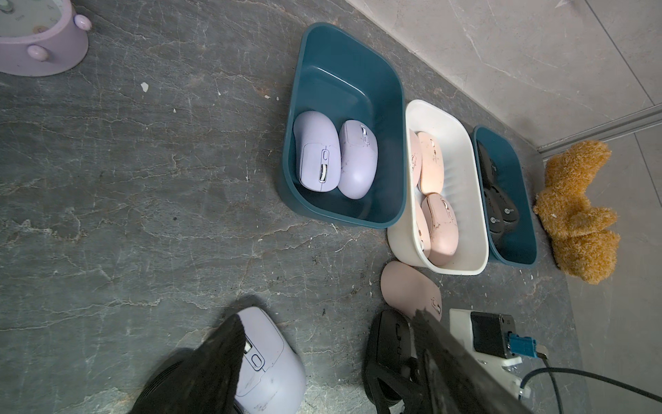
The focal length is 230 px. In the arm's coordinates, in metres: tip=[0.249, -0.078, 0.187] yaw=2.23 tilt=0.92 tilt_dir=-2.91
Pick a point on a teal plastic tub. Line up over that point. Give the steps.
Teal plastic tub: at (348, 85)
Going straight down, the gripper lands at: (248, 302)
Error right in the picture ≈ 0.119 m
Error up in the picture ≈ 0.305 m
Picture right, in the arm's axes = (cos(yaw), sin(yaw)) = (cos(2.23), sin(2.23)) = (-0.612, 0.790)
Picture up, in the arm's axes = (-sin(yaw), cos(yaw)) = (-0.790, -0.612)
Move = error right × picture right + error up × picture up = 0.119 × (-0.612, 0.790) + 0.305 × (-0.790, -0.612) = (-0.314, -0.093) m
New position = tip + move = (0.249, -0.078) + (-0.314, -0.093) = (-0.065, -0.171) m
Length of the move = √((-0.314)² + (-0.093)²) = 0.327 m
Lined up to begin with (within 0.02 m)? 0.327 ≥ 0.02, so no
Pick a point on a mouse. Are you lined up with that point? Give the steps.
Mouse: at (316, 134)
Going straight down, the gripper lands at: (248, 302)
Error right in the picture ≈ 0.053 m
Error up in the picture ≈ 0.183 m
Picture right, in the arm's axes = (cos(yaw), sin(yaw)) = (cos(2.23), sin(2.23)) = (-0.612, 0.790)
Picture up, in the arm's axes = (-sin(yaw), cos(yaw)) = (-0.790, -0.612)
Move = error right × picture right + error up × picture up = 0.053 × (-0.612, 0.790) + 0.183 × (-0.790, -0.612) = (-0.177, -0.070) m
New position = tip + move = (0.249, -0.078) + (-0.177, -0.070) = (0.072, -0.148) m
Length of the move = √((-0.177)² + (-0.070)²) = 0.190 m
Lined up (within 0.02 m)? 0.190 ≥ 0.02, so no
